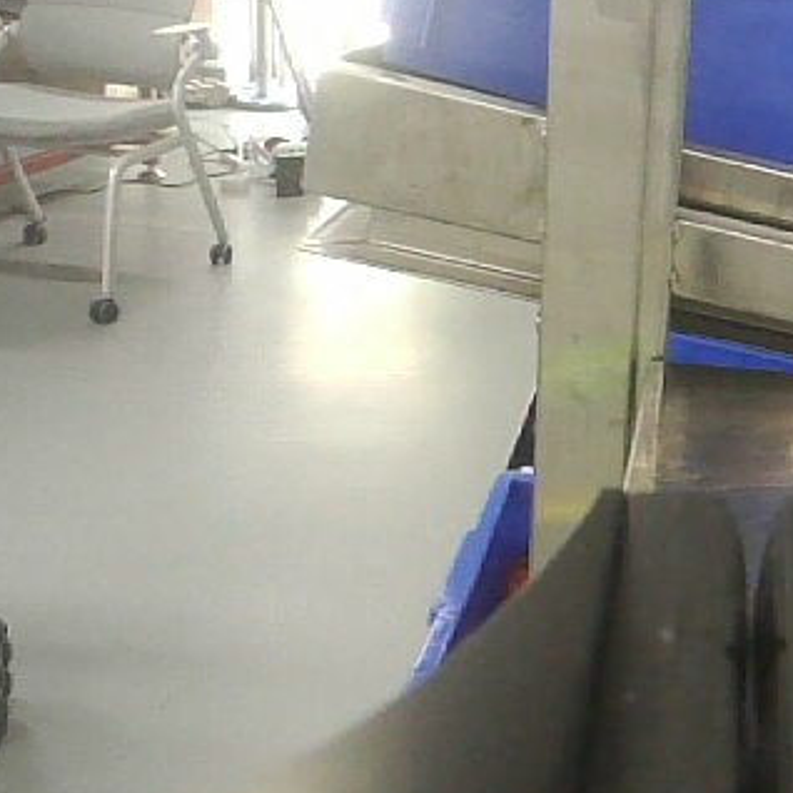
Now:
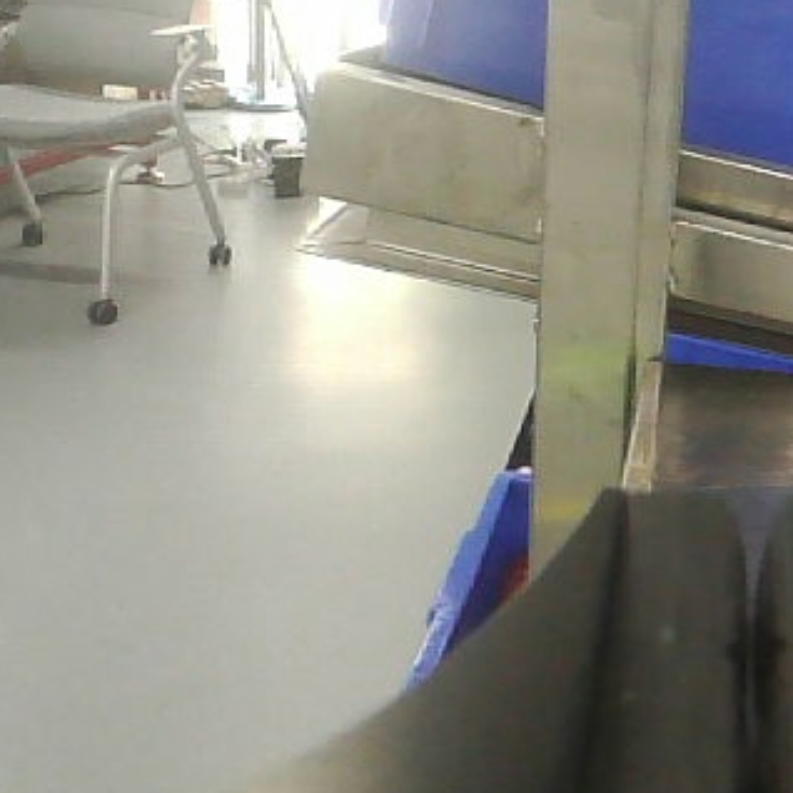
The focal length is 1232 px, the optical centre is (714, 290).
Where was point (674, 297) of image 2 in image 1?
[676, 297]
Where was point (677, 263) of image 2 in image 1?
[679, 262]
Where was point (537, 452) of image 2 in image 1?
[538, 452]
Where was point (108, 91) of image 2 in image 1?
[110, 90]
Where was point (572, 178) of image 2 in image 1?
[574, 177]
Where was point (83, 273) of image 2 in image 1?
[84, 271]
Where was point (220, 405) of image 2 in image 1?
[221, 404]
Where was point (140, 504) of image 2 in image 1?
[142, 503]
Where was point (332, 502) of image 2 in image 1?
[334, 501]
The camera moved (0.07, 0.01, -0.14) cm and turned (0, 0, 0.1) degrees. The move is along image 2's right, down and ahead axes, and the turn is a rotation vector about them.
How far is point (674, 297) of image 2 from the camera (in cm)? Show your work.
Same point in image 1: (676, 297)
Lens distortion: small
With the camera's turn undone = (676, 297) rotated by (0, 0, -0.1) degrees = (676, 297)
Parallax in x = 676 − 674 = 2 px, too small to triangulate
Depth ≈ 62.2 cm
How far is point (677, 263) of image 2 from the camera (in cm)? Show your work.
Same point in image 1: (679, 262)
Lens distortion: small
With the camera's turn undone = (679, 262) rotated by (0, 0, -0.1) degrees = (679, 262)
Parallax in x = 679 − 677 = 2 px, too small to triangulate
Depth ≈ 60.8 cm
